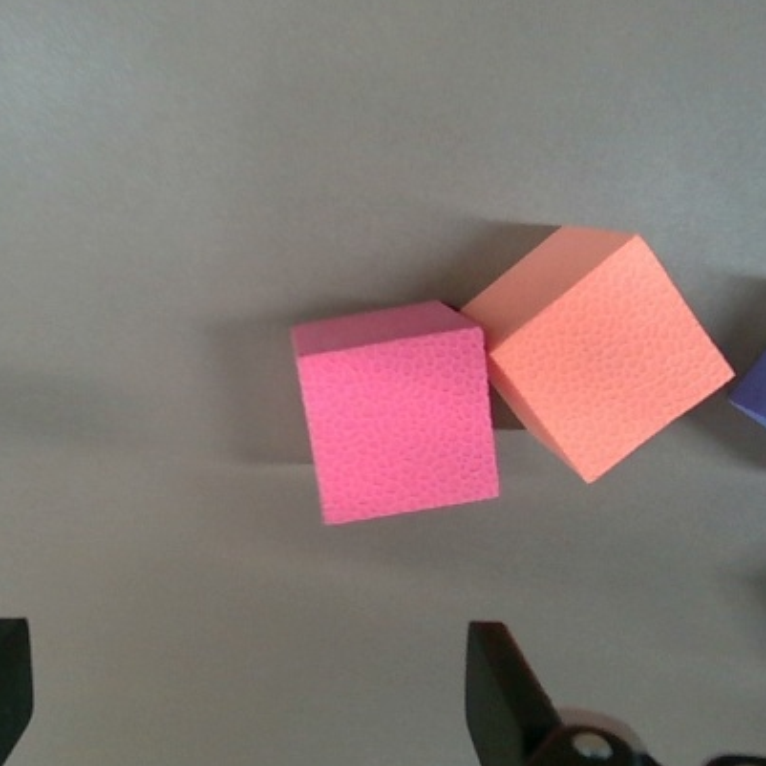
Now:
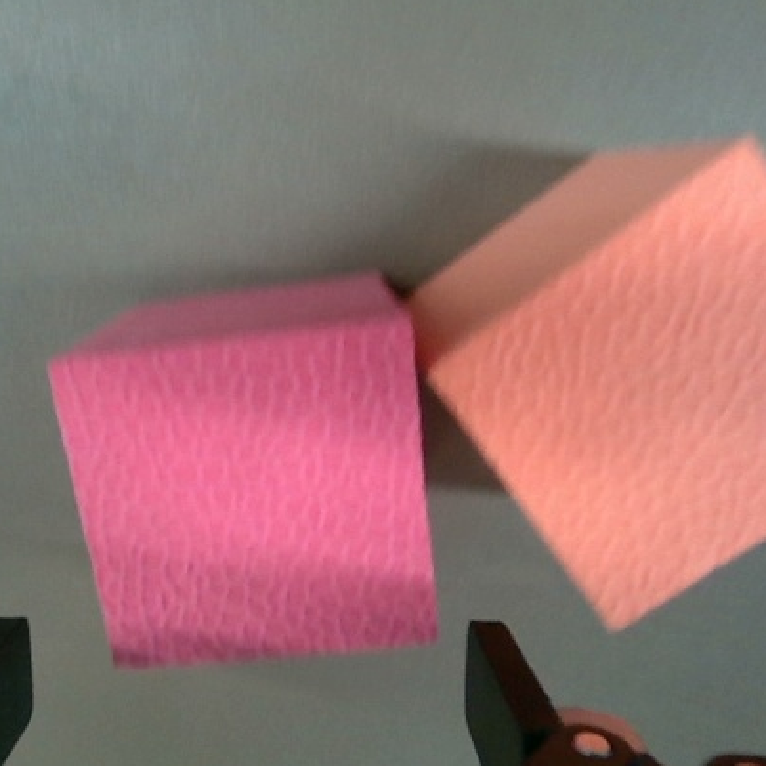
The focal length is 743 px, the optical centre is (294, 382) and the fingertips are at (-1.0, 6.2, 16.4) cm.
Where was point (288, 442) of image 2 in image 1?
[421, 393]
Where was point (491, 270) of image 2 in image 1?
[510, 297]
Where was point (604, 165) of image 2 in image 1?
[568, 234]
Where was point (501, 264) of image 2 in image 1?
[515, 293]
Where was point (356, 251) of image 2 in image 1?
[425, 287]
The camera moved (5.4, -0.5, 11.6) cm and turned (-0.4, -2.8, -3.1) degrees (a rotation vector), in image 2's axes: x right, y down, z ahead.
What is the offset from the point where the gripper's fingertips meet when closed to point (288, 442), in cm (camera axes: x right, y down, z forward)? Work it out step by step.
In image 1: (421, 393)
Lens distortion: small
Without the rotation = (421, 393) rotated by (0.4, 2.8, 3.1) degrees = (458, 396)
Shift in x = 458 - 288 = 170 px
Pixels from centre = 458 - 294 = 164 px
Depth = (focal length × move right - pixels from centre × move ahead) / shift = (743 × 5.4 - 164 × 11.6) / 170 = (4012.2 - 1902.4) / 170 = 2109.8 / 170 = 12.4 cm
Right of the camera = (x - centre x) × depth / focal length = (288 - 294) × 12.4 / 743 = -0.1 cm
Down from the camera = (y - centre y) × depth / focal length = (442 - 382) × 12.4 / 743 = 1.0 cm
Offset = (right, down, depth) - fingertips = (-0.1, 1.0, 12.4) - (-1.0, 6.2, 16.4) = (0.9, -5.2, -4.0) cm
Is that point where the fingertips would close? no
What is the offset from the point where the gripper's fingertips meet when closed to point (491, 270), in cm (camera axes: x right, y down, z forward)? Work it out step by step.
In image 1: (510, 297)
Lens distortion: small
Without the rotation = (510, 297) rotated by (0.4, 2.8, 3.1) degrees = (555, 303)
Shift in x = 555 - 491 = 64 px
Pixels from centre = 555 - 294 = 261 px
Depth = (focal length × move right - pixels from centre × move ahead) / shift = (743 × 5.4 - 261 × 11.6) / 64 = (4012.2 - 3027.6) / 64 = 984.6 / 64 = 15.4 cm
Right of the camera = (x - centre x) × depth / focal length = (491 - 294) × 15.4 / 743 = 4.1 cm
Down from the camera = (y - centre y) × depth / focal length = (270 - 382) × 15.4 / 743 = -2.3 cm
Offset = (right, down, depth) - fingertips = (4.1, -2.3, 15.4) - (-1.0, 6.2, 16.4) = (5.1, -8.5, -1.0) cm
Is that point where the fingertips would close? no
